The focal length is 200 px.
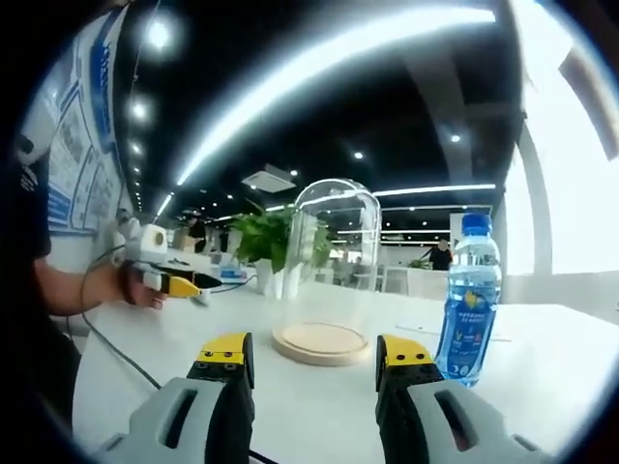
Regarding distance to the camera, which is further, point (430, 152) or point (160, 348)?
point (430, 152)

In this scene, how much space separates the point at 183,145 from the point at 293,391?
162.27 inches

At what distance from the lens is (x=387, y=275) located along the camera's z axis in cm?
206.5

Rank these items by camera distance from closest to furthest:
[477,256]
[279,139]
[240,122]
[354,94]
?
[477,256] → [354,94] → [240,122] → [279,139]

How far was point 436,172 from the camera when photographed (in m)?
3.166

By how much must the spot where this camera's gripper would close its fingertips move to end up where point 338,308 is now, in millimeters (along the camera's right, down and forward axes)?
(20, 55, 175)

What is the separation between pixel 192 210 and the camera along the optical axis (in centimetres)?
535.2

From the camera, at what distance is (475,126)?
1.865 meters

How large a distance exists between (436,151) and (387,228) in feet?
10.213

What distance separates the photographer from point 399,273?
199.7 centimetres

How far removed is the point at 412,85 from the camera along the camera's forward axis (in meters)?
1.656

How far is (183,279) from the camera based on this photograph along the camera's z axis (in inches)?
9.23

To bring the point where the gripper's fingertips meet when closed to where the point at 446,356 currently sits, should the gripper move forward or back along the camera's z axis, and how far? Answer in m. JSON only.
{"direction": "forward", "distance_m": 0.033}

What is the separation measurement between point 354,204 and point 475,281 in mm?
199

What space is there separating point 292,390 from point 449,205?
16.704 ft

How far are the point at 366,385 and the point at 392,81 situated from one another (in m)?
2.567

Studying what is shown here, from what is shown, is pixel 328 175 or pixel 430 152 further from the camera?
pixel 328 175

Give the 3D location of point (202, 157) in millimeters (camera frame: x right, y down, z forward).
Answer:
(-2233, -1564, 3274)

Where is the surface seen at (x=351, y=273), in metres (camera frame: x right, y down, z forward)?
(0.049, 0.052, 0.294)

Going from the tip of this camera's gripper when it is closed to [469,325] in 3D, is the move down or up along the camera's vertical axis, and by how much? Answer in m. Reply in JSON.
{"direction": "down", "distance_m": 0.032}

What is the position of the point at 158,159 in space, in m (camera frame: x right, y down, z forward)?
(-3.485, -1.719, 3.182)

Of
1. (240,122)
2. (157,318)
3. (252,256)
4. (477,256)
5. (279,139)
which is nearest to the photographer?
(477,256)

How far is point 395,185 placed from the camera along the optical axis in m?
3.890

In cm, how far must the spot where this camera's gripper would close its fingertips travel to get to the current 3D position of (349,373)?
14.7

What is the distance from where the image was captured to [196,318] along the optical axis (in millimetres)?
314

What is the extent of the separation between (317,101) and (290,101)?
0.353 m

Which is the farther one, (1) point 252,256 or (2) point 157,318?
(1) point 252,256
